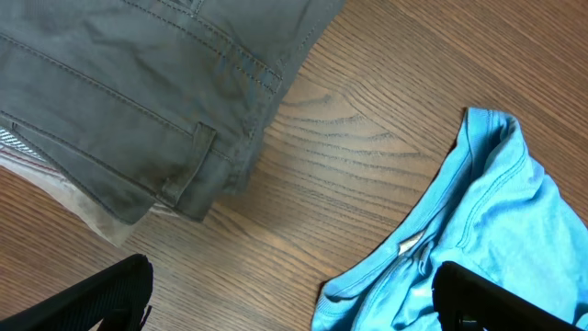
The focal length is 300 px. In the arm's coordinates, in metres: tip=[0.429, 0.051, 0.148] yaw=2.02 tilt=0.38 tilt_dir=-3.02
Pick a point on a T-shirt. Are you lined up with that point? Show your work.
T-shirt: at (492, 221)
Spot straight below the gripper: (269, 188)
Gap right in the image: about 0.192 m
Gap up in the image: about -0.027 m
Image right, in the arm's axes = (cos(yaw), sin(yaw)) = (cos(2.02), sin(2.02)) = (-0.434, 0.901)
Image up, in the arm's axes = (-sin(yaw), cos(yaw)) = (-0.901, -0.434)
Move = gap right * image right + gap up * image up = 0.192 * (-0.434, 0.901) + (-0.027) * (-0.901, -0.434) = (-0.059, 0.185) m
Target = tip + move = (0.429, 0.051) + (-0.059, 0.185) = (0.370, 0.236) m
Length of the move = sqrt((-0.059)^2 + 0.185^2) = 0.194 m
Lined up (within 0.02 m)? 0.194 >= 0.02, so no
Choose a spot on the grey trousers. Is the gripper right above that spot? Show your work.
Grey trousers: at (145, 82)
Spot straight below the gripper: (269, 188)
Gap right in the image: about -0.069 m
Gap up in the image: about 0.070 m
Image right, in the arm's axes = (cos(yaw), sin(yaw)) = (cos(2.02), sin(2.02)) = (-0.434, 0.901)
Image up, in the arm's axes = (-sin(yaw), cos(yaw)) = (-0.901, -0.434)
Move = gap right * image right + gap up * image up = -0.069 * (-0.434, 0.901) + 0.070 * (-0.901, -0.434) = (-0.033, -0.093) m
Target = tip + move = (0.429, 0.051) + (-0.033, -0.093) = (0.396, -0.042) m
Length of the move = sqrt((-0.033)^2 + (-0.093)^2) = 0.099 m
Lined up (within 0.02 m)? 0.099 >= 0.02, so no
